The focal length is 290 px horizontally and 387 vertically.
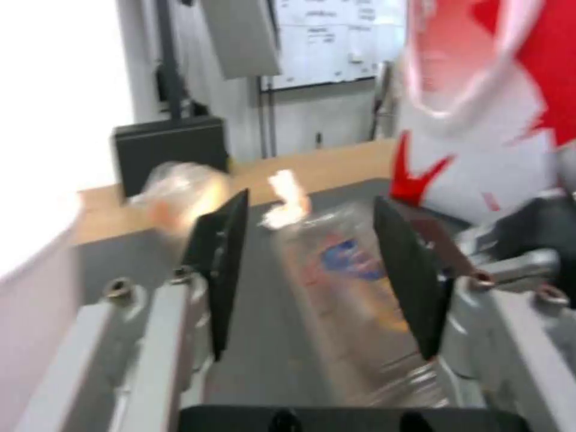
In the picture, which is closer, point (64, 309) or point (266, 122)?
point (64, 309)

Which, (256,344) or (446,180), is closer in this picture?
(256,344)

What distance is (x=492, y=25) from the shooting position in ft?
0.84

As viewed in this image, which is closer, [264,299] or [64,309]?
[64,309]

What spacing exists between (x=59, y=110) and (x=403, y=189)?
672 mm

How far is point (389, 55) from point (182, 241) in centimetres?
337.2

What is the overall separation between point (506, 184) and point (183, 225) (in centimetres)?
34.1

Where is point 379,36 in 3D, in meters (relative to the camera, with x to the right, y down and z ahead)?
(0.975, -1.444, 3.074)

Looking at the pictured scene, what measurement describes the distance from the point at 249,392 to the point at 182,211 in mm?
181

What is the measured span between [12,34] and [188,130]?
369 millimetres

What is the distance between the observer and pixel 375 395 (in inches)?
7.22

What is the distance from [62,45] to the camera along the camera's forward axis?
0.56m

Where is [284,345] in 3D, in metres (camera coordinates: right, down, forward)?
(-0.002, 0.074, 0.222)

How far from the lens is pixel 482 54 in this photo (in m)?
0.27

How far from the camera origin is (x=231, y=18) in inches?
63.62

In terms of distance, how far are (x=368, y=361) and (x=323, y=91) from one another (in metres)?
3.20

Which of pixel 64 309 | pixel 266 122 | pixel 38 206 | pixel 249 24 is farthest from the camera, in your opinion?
pixel 266 122

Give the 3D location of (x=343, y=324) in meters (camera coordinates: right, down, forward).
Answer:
(0.045, 0.066, 0.236)

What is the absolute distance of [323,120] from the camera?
3.27 m

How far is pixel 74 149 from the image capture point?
60.7cm

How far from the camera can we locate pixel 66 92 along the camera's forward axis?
1.910 feet

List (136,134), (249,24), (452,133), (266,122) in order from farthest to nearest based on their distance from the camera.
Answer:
(266,122) → (249,24) → (136,134) → (452,133)

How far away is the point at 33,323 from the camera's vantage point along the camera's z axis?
0.15 meters
